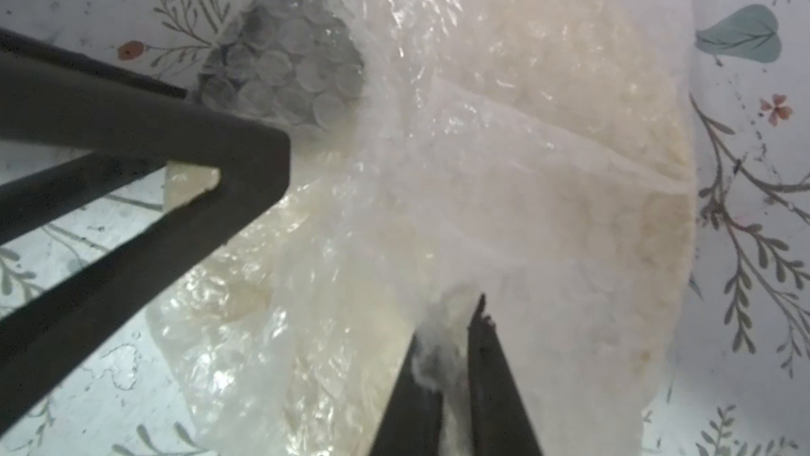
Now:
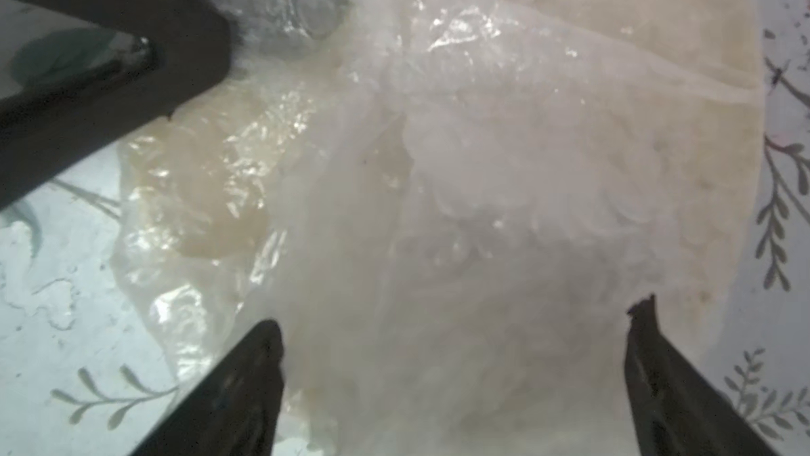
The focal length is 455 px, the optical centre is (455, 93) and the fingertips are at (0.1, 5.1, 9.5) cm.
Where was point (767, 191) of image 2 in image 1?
[732, 265]
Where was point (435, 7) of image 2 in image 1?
[432, 105]
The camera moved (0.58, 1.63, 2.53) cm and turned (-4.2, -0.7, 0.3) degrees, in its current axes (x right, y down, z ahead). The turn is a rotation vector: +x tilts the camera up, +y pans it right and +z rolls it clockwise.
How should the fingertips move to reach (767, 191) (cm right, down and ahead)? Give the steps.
Same point in image 1: (732, 265)
Lens distortion: small, but non-square pixels can throw off triangulation
Depth ≈ 13.3 cm
Right of the camera ≈ 9.1 cm
Down from the camera ≈ 2.7 cm
Offset = (right, down, depth) − fingertips = (9.1, 2.7, 13.3) − (0.1, 5.1, 9.5) = (9.0, -2.4, 3.8) cm
Between the fingers? no
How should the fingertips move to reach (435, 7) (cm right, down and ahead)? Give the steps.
Same point in image 1: (432, 105)
Lens distortion: small, but non-square pixels can throw off triangulation
Depth ≈ 12.1 cm
Right of the camera ≈ -0.6 cm
Down from the camera ≈ -2.1 cm
Offset = (right, down, depth) − fingertips = (-0.6, -2.1, 12.1) − (0.1, 5.1, 9.5) = (-0.7, -7.2, 2.6) cm
Between the fingers? no
